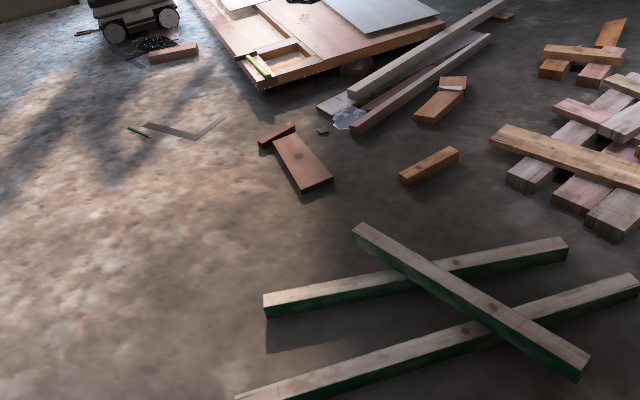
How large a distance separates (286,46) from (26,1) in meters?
2.39

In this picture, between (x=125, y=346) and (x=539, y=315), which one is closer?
(x=539, y=315)

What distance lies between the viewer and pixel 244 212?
4.657 ft

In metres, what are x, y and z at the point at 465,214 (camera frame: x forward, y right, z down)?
(1.281, 0.385, 0.038)

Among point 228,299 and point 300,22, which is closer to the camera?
point 228,299

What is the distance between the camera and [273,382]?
98.5 cm

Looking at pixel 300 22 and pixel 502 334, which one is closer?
pixel 502 334

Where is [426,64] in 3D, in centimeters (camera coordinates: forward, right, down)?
(194.2, 42.7, -54.3)

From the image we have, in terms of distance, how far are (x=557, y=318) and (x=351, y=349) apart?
423mm

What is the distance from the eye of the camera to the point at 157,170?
165.8cm

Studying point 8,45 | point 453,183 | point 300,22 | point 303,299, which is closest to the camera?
point 303,299

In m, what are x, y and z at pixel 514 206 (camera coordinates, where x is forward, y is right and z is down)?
(1.278, 0.513, 0.017)

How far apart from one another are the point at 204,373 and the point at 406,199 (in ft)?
2.29

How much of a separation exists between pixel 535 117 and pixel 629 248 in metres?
0.60

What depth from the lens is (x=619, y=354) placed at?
92.8cm

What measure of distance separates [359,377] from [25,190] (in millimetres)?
1381

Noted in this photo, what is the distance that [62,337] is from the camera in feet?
3.78

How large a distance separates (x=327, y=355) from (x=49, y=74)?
2278mm

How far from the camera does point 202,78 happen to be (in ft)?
7.20

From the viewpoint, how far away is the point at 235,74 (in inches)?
85.79

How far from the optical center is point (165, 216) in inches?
57.38

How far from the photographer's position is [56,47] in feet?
9.29

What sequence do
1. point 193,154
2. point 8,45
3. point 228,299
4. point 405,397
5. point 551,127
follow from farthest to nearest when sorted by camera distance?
point 8,45
point 193,154
point 551,127
point 228,299
point 405,397
